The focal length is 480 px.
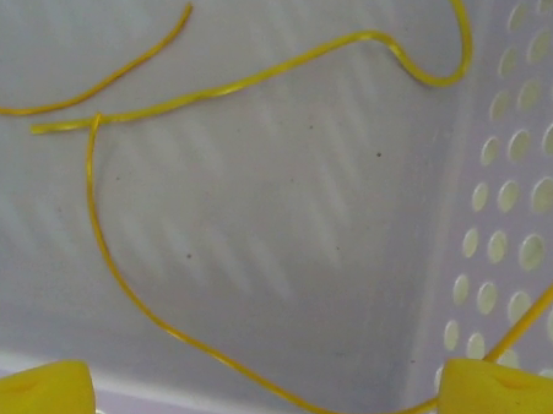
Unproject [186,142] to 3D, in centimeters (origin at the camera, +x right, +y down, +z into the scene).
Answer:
(-3.1, -2.2, 16.7)

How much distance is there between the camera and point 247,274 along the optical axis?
168mm

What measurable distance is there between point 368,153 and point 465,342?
6.9 cm

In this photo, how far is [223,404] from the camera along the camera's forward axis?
166 millimetres

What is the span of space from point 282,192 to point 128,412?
8.7 cm

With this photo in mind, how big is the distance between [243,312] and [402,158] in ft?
0.255

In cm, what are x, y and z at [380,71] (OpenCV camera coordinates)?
(3.7, -4.8, 17.0)

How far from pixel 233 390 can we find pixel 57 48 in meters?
0.134

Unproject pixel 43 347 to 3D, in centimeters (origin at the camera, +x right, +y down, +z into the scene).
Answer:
(-8.1, 4.9, 16.3)

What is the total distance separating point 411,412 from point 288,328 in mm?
50

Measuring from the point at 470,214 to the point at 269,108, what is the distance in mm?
75

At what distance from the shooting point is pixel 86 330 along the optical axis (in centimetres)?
16.4

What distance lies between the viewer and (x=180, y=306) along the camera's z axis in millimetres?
166

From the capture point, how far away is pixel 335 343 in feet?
0.555

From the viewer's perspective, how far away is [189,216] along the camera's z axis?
0.547 feet

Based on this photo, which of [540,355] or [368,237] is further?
[368,237]

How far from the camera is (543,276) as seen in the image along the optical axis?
11.5cm

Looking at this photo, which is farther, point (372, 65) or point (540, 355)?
point (372, 65)

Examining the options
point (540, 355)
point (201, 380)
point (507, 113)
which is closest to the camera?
point (540, 355)

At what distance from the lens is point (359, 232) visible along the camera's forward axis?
0.170 m

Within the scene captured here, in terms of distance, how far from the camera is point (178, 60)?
16.7 cm

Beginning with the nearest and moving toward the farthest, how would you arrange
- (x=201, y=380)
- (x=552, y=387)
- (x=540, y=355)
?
(x=552, y=387), (x=540, y=355), (x=201, y=380)

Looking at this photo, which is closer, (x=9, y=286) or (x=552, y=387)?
(x=552, y=387)
